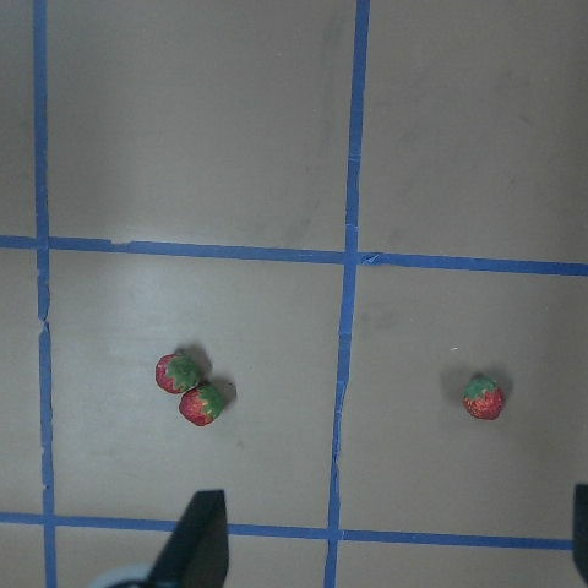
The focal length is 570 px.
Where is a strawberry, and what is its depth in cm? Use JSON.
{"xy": [483, 397], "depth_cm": 44.1}
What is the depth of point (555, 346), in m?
0.464
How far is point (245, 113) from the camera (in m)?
0.433
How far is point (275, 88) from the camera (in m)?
0.431
